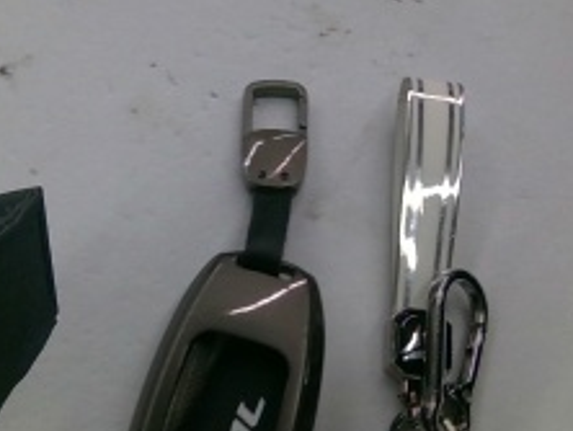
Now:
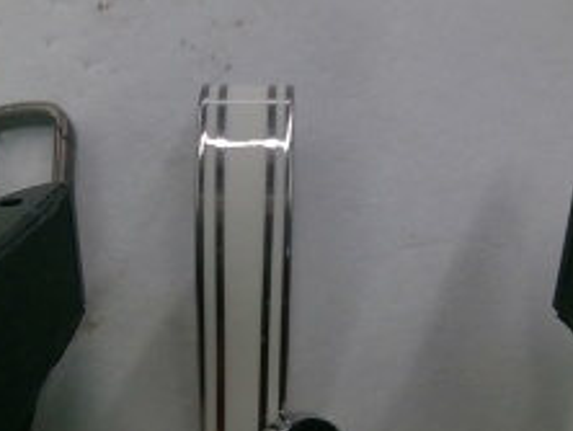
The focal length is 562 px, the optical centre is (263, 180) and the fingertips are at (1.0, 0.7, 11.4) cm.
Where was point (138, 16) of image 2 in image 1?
[345, 43]
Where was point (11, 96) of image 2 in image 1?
[269, 76]
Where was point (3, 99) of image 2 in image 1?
[265, 77]
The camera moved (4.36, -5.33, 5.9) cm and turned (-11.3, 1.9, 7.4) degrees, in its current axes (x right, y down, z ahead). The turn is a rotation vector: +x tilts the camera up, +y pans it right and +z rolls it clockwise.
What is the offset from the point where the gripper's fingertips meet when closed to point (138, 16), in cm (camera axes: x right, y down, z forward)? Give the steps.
Same point in image 1: (345, 43)
Lens distortion: small
Without the rotation = (345, 43) rotated by (11.3, -1.9, -7.4) degrees = (304, -90)
Disparity in x = 304 - 138 = 166 px
Pixels from centre = 304 - 263 = 41 px
Depth = (focal length * move right - pixels from centre * move ahead) / disparity = (562 * 4.36 - 41 * 5.9) / 166 = (2450.32 - 241.9) / 166 = 2208.42 / 166 = 13.3 cm
Right of the camera = (x - centre x) * depth / focal length = (138 - 263) * 13.3 / 562 = -3.0 cm
Down from the camera = (y - centre y) * depth / focal length = (16 - 180) * 13.3 / 562 = -3.9 cm
Offset = (right, down, depth) - fingertips = (-3.0, -3.9, 13.3) - (1.0, 0.7, 11.4) = (-4.0, -4.6, 1.9) cm
Between the fingers? no
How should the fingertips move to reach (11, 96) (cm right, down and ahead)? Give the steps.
Same point in image 1: (269, 76)
Lens distortion: small
Without the rotation = (269, 76) rotated by (11.3, -1.9, -7.4) degrees = (228, -43)
Disparity in x = 228 - 11 = 217 px
Pixels from centre = 228 - 263 = -35 px
Depth = (focal length * move right - pixels from centre * move ahead) / disparity = (562 * 4.36 - (-35) * 5.9) / 217 = (2450.32 - (-206.5)) / 217 = 2656.82 / 217 = 12.2 cm
Right of the camera = (x - centre x) * depth / focal length = (11 - 263) * 12.2 / 562 = -5.5 cm
Down from the camera = (y - centre y) * depth / focal length = (96 - 180) * 12.2 / 562 = -1.8 cm
Offset = (right, down, depth) - fingertips = (-5.5, -1.8, 12.2) - (1.0, 0.7, 11.4) = (-6.5, -2.5, 0.8) cm
Between the fingers? no
